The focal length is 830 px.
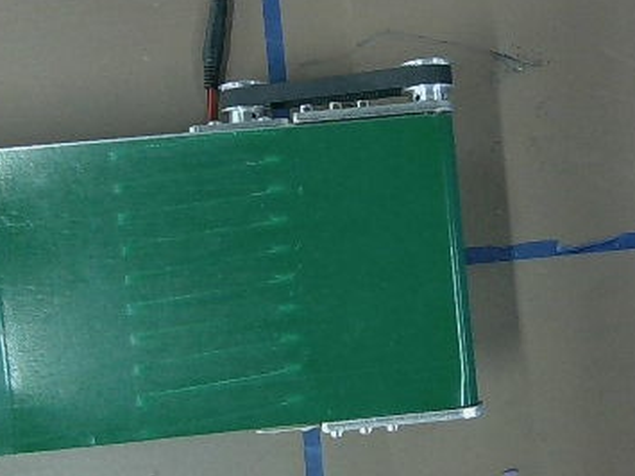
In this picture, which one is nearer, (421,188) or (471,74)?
(421,188)

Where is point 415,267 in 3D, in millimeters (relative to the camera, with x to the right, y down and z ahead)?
(49, 15, 410)

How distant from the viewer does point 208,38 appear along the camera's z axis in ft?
1.56

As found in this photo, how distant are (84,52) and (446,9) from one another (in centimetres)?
20.7

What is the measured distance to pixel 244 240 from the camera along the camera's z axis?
41.4cm

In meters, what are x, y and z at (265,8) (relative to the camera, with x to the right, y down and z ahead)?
(-0.029, -0.131, 0.480)

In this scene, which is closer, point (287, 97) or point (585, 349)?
point (287, 97)

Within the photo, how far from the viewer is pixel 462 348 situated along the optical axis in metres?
0.41

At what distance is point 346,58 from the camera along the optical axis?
1.568ft

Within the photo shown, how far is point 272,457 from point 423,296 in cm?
14.4

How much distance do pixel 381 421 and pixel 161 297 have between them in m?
0.12

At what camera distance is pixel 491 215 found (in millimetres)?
475

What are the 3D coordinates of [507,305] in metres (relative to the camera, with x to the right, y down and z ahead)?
(0.111, 0.039, 0.474)

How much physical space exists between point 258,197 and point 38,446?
0.16 metres

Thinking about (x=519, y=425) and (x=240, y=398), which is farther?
(x=519, y=425)

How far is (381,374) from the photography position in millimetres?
410

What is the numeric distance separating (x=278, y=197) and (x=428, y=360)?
0.11m

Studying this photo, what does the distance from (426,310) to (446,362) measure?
2.8 cm

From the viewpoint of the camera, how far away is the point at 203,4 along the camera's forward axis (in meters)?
0.48

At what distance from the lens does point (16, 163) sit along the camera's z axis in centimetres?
42.0

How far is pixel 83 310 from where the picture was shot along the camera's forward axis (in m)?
0.42
